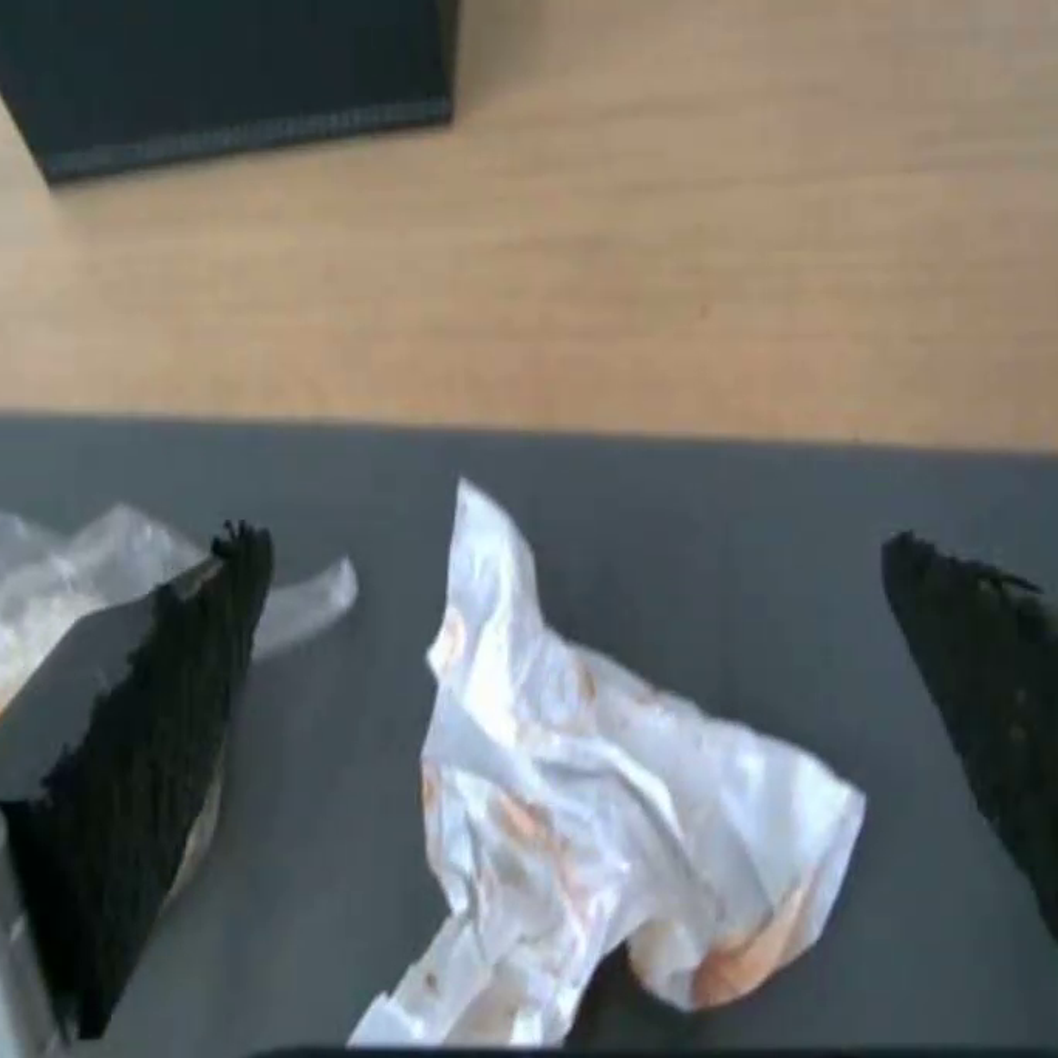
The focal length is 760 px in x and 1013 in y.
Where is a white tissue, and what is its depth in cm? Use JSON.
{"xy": [599, 814], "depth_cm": 16.8}
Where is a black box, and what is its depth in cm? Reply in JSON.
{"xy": [115, 87], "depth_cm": 32.6}
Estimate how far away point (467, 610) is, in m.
0.19
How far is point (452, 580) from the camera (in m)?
0.19
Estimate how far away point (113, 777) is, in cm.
8.0
